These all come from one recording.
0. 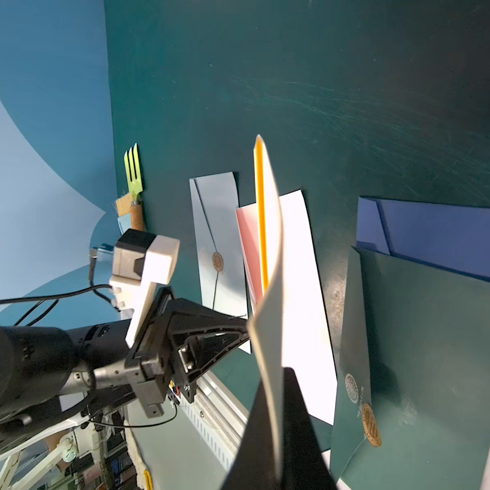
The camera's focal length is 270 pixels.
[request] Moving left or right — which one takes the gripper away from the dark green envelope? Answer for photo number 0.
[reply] left
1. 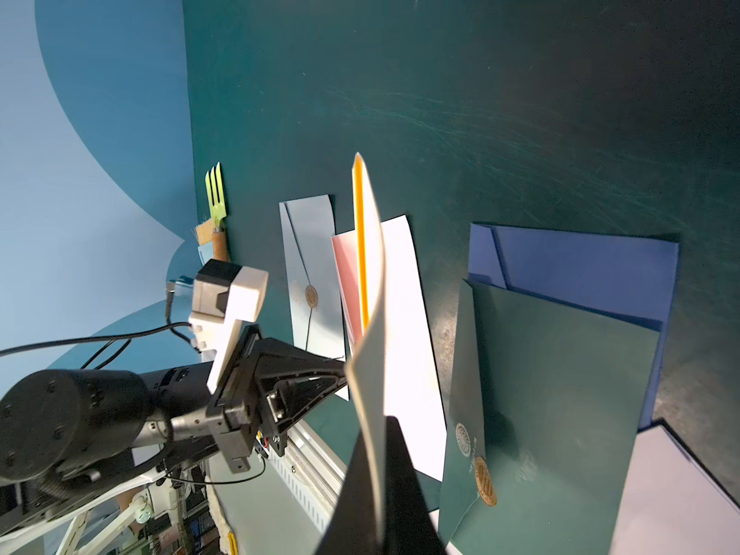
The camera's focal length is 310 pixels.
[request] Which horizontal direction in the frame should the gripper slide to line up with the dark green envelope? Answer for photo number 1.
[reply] right
